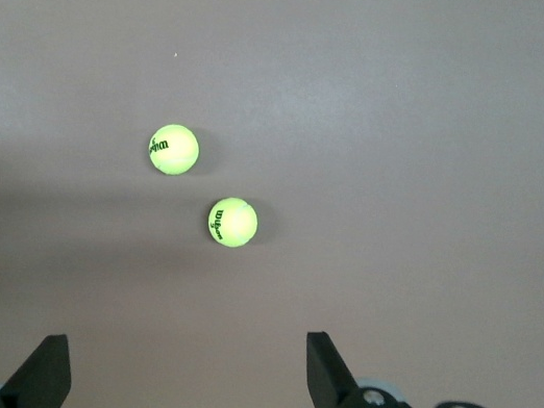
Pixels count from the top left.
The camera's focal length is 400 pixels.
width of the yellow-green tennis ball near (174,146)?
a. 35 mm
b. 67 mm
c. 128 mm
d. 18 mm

b

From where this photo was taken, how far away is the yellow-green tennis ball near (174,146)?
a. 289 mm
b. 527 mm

b

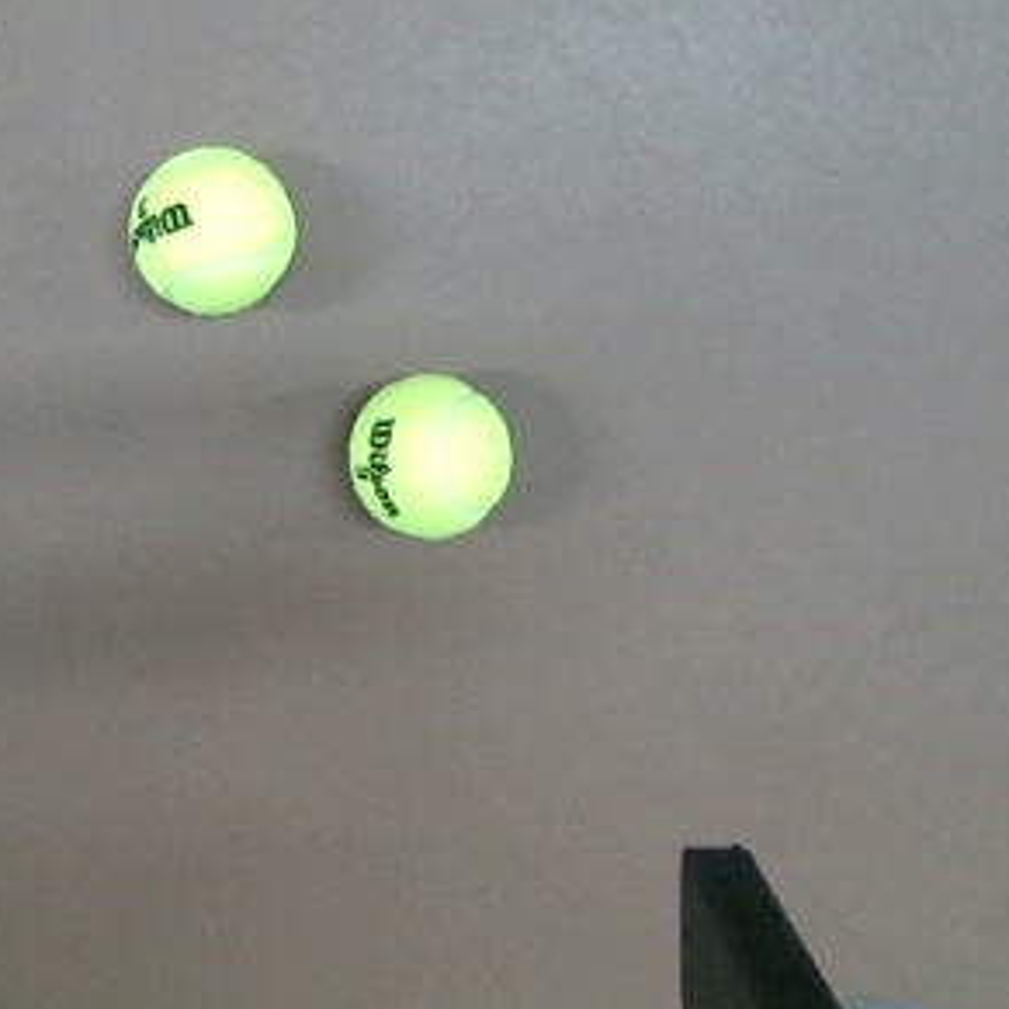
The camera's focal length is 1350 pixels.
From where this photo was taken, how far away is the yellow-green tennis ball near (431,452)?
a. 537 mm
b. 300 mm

a

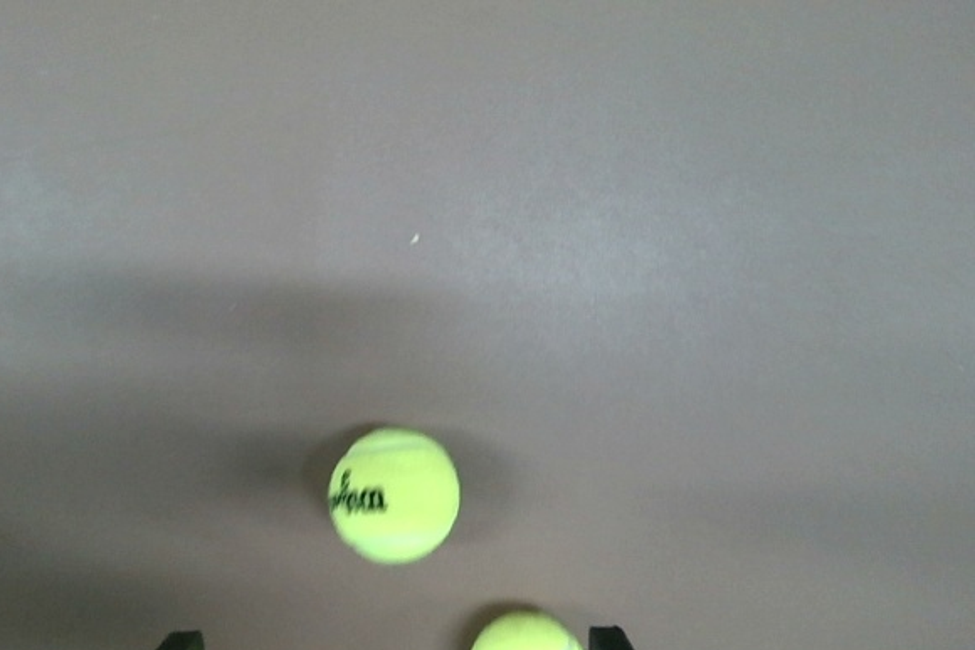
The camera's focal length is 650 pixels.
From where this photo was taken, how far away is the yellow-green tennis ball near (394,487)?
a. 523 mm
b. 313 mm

b

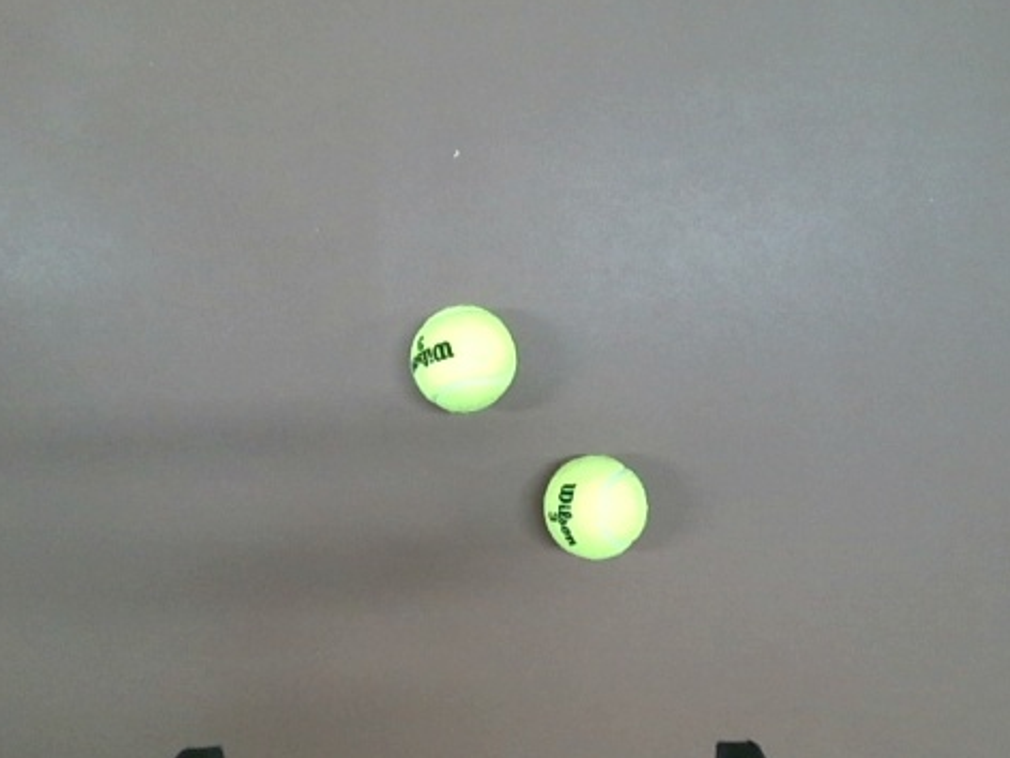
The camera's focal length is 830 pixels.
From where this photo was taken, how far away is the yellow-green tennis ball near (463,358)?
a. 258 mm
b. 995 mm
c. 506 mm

c

